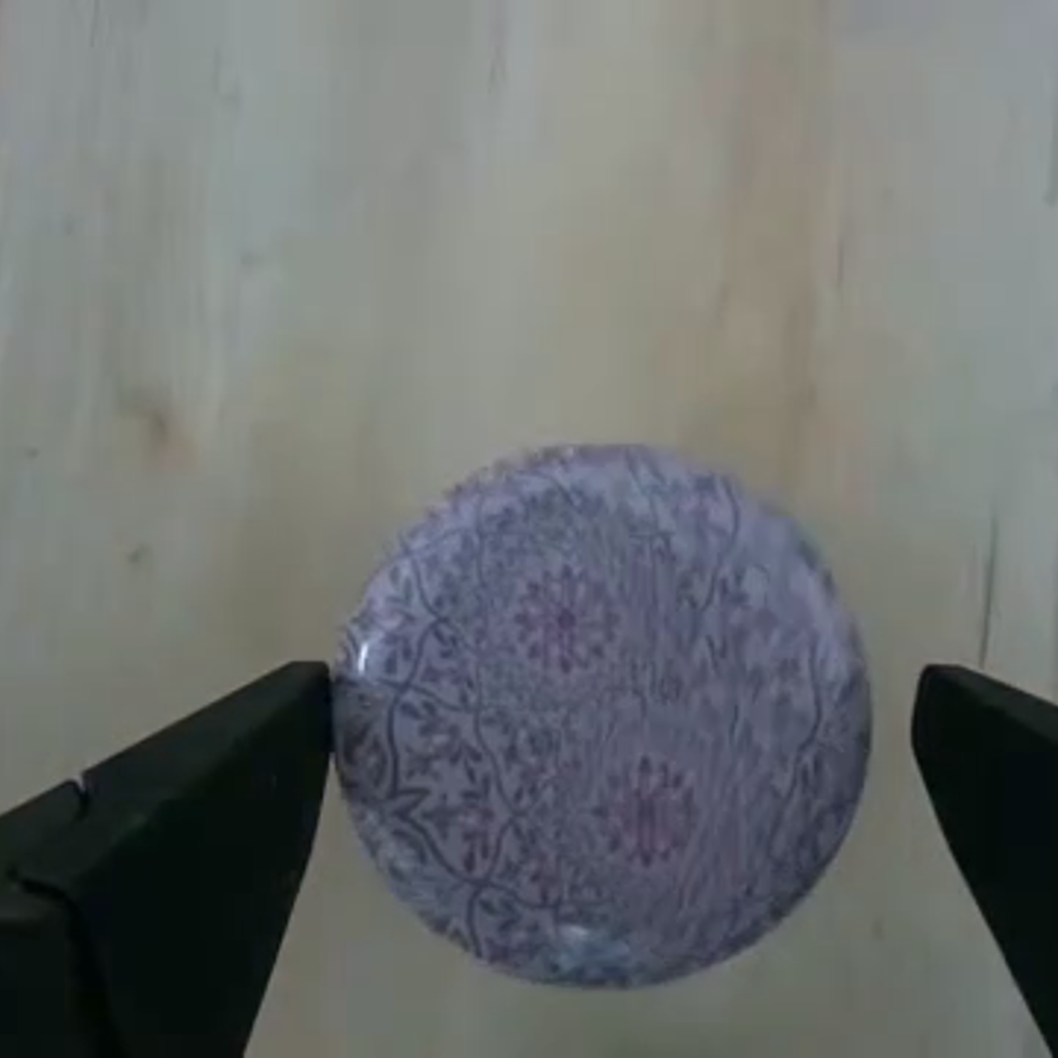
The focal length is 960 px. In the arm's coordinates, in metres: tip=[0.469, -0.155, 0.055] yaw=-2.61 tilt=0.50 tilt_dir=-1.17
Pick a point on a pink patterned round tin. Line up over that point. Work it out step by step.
Pink patterned round tin: at (603, 706)
Spot straight below the gripper: (631, 704)
Gap right in the picture ≈ -0.004 m
Gap up in the picture ≈ 0.000 m
Picture right, in the arm's axes = (cos(yaw), sin(yaw)) = (cos(-2.61), sin(-2.61)) = (-0.862, -0.507)
Picture up, in the arm's axes = (-sin(yaw), cos(yaw)) = (0.507, -0.862)
Move = gap right × picture right + gap up × picture up = -0.004 × (-0.862, -0.507) + 0.000 × (0.507, -0.862) = (0.003, 0.002) m
Goal = tip + move = (0.469, -0.155) + (0.003, 0.002) = (0.472, -0.153) m
Length of the move = √(0.003² + 0.002²) = 0.004 m
Lined up to begin with (within 0.02 m)? 0.004 < 0.02, so yes
